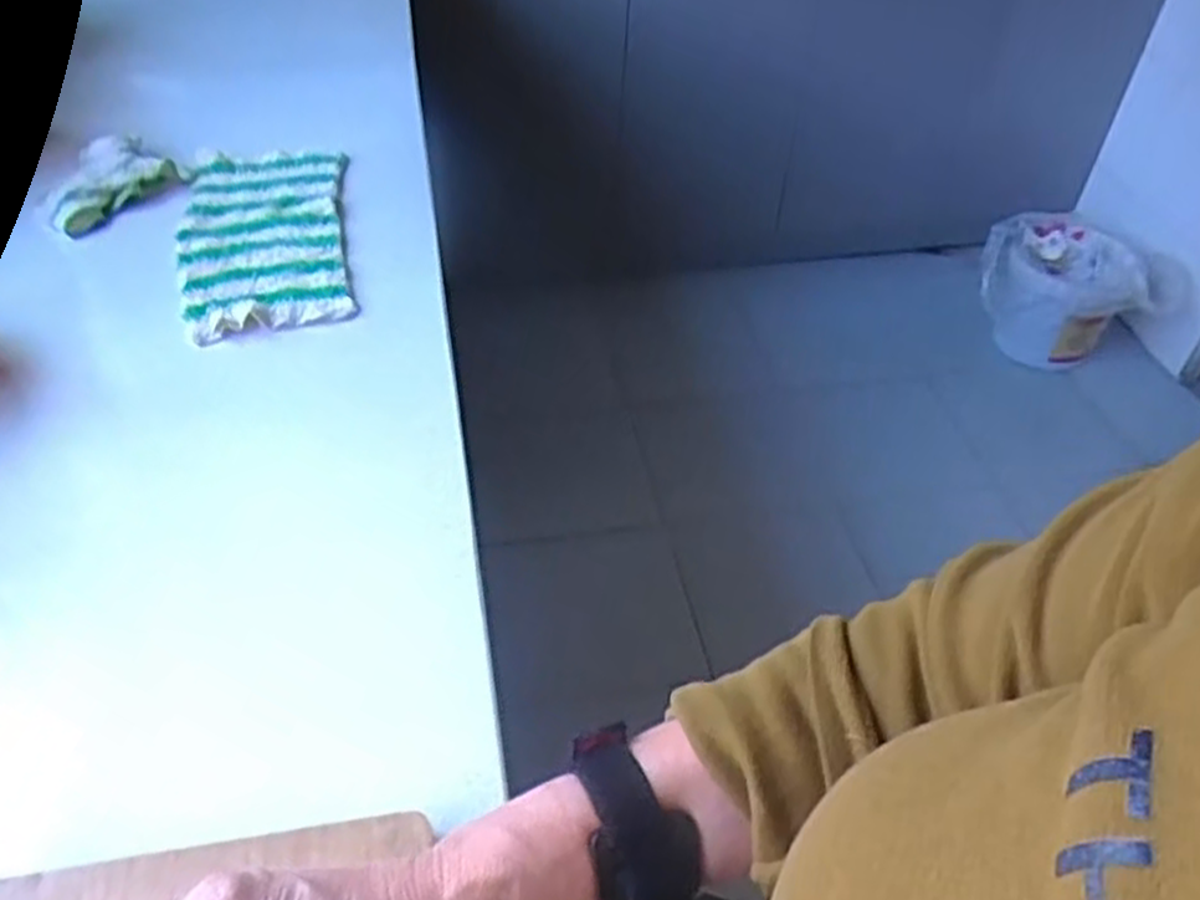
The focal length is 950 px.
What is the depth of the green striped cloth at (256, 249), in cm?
82.4
